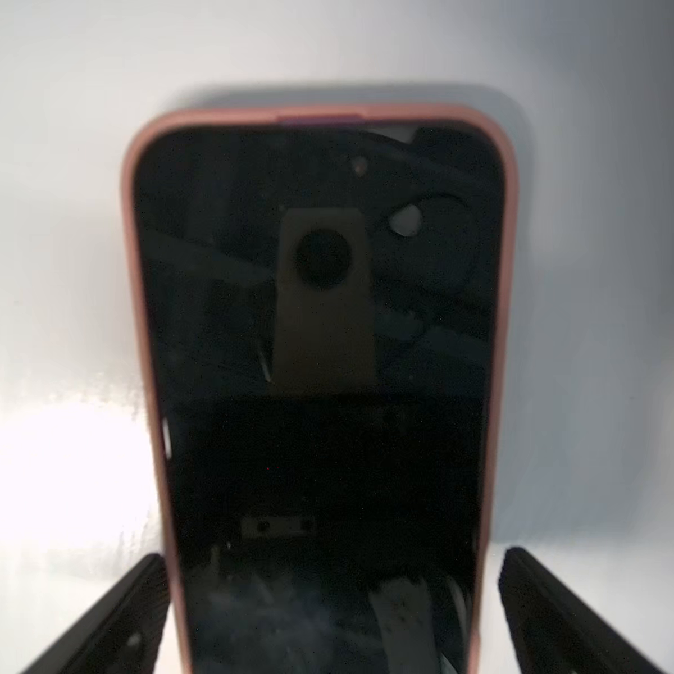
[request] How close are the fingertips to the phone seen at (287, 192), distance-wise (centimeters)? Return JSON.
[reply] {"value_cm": 8.2}
